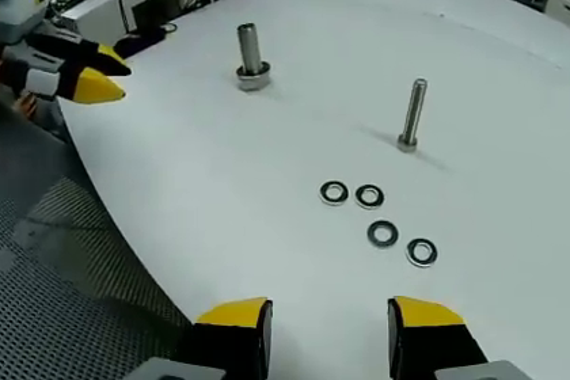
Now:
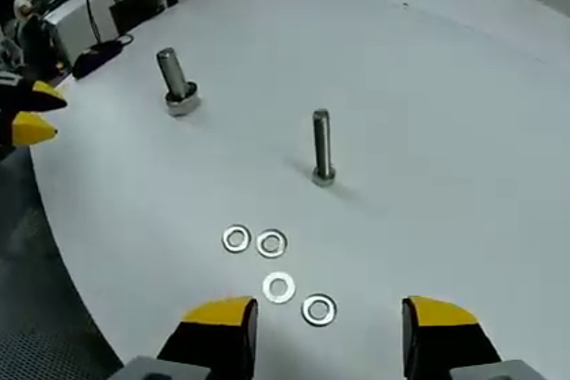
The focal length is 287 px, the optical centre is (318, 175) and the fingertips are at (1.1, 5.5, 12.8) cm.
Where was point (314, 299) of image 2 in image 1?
[417, 244]
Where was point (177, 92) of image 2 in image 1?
[250, 68]
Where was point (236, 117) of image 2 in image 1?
[311, 94]
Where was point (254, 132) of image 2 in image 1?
[332, 107]
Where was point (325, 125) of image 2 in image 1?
[421, 94]
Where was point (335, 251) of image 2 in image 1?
[427, 204]
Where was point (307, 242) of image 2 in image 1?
[404, 196]
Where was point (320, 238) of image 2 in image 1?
[413, 193]
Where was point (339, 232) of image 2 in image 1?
[428, 189]
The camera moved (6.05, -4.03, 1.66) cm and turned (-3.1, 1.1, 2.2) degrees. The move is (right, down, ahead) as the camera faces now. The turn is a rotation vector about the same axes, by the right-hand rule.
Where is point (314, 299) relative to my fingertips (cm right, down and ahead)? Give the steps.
Match in image 1: (417, 244)
Lens distortion: small
Without the rotation = (417, 244) rotated by (3.1, -1.1, -2.2) degrees = (412, 224)
Disparity in x = 412 − 314 = 98 px
Pixels from centre = 412 − 318 = 94 px
Depth = (focal length × move right − pixels from centre × move ahead) / disparity = (287 × 6.05 − 94 × 1.66) / 98 = (1736.35 − 156.04) / 98 = 1580.31 / 98 = 16.1 cm
Right of the camera ≈ -0.2 cm
Down from the camera ≈ 7.5 cm
From the fingertips = (right, down, depth) − fingertips = (-0.2, 7.5, 16.1) − (1.1, 5.5, 12.8) = (-1.3, 2.0, 3.3) cm
Would closing now pinch that exact spot? no
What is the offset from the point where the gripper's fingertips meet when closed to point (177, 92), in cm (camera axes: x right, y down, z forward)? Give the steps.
Match in image 1: (250, 68)
Lens distortion: too large to triangulate
Estimated depth ≈ 24.7 cm
Right of the camera ≈ -13.8 cm
Down from the camera ≈ -8.0 cm
From the fingertips = (right, down, depth) − fingertips = (-13.8, -8.0, 24.7) − (1.1, 5.5, 12.8) = (-14.9, -13.5, 11.9) cm
Would closing now pinch that exact spot? no
